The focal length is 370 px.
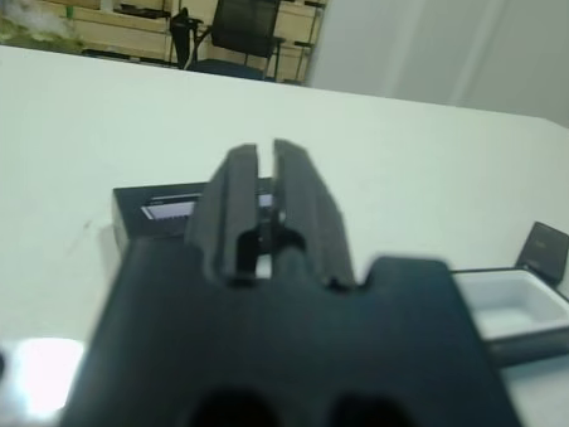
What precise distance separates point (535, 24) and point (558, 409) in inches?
122.83

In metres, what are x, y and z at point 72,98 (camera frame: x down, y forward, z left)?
(-0.127, 0.391, 0.236)

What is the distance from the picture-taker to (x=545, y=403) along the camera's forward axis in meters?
0.18

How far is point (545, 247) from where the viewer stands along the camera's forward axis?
11.42 inches

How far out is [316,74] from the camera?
8.941 ft

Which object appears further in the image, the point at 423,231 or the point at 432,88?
the point at 432,88

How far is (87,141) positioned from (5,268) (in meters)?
0.16

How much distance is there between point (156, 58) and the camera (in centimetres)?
251.5

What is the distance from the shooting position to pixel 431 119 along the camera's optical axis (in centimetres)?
66.0

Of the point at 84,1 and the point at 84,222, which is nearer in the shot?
the point at 84,222

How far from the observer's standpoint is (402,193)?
13.97 inches

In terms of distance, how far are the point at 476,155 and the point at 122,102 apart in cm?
46.3

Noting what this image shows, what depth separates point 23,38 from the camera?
2251mm

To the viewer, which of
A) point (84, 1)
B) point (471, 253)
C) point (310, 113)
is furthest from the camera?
point (84, 1)

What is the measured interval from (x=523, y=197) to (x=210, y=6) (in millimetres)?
2549

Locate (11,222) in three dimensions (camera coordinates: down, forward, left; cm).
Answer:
(0.5, 20.5, 15.6)

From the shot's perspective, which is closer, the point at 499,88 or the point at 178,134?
the point at 178,134

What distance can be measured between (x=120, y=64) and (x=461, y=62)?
2951 millimetres

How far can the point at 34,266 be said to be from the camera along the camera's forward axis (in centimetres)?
18.2

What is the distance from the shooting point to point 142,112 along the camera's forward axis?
1.315 feet

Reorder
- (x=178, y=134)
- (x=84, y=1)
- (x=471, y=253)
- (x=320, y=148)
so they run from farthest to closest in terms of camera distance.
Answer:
(x=84, y=1), (x=320, y=148), (x=178, y=134), (x=471, y=253)

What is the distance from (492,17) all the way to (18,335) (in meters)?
3.40

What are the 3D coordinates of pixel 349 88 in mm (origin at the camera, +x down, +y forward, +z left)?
(-960, 2819, -499)
